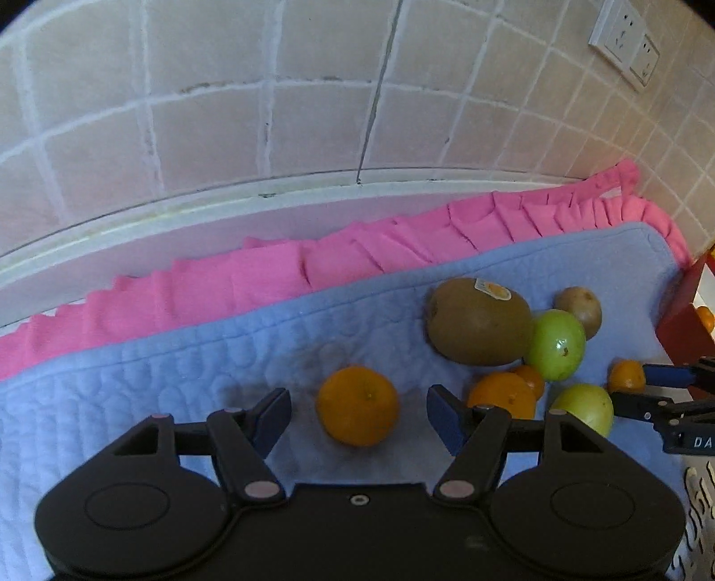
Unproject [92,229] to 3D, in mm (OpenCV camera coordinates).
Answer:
(-184, -58, 171)

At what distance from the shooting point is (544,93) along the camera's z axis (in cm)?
22.7

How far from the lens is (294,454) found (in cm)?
14.9

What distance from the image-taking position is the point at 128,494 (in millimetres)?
49

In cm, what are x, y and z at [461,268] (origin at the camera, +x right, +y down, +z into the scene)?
(7.8, -3.3, 24.3)

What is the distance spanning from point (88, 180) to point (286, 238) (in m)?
0.15

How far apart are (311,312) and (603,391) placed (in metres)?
0.19

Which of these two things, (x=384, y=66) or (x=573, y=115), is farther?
(x=573, y=115)

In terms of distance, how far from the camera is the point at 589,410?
15.3cm

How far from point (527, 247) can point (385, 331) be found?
176 mm

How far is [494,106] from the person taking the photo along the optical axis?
228 millimetres

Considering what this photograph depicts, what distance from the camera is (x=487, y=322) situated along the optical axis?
0.17 metres

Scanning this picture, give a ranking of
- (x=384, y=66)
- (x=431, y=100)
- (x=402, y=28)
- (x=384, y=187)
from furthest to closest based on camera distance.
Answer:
(x=384, y=187) → (x=431, y=100) → (x=384, y=66) → (x=402, y=28)

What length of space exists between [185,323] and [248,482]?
138mm

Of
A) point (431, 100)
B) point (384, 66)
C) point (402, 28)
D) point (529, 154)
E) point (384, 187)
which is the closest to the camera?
point (402, 28)

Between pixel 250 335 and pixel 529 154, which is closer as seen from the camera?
pixel 250 335

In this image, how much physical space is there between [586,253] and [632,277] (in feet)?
0.30

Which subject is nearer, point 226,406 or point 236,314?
point 226,406

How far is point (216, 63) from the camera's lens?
13.2cm

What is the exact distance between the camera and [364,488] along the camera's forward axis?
62 mm

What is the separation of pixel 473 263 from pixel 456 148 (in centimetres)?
10.6

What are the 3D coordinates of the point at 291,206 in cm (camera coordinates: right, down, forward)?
(-4.8, -7.6, 22.8)

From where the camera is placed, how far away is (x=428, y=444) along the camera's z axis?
16.4 centimetres
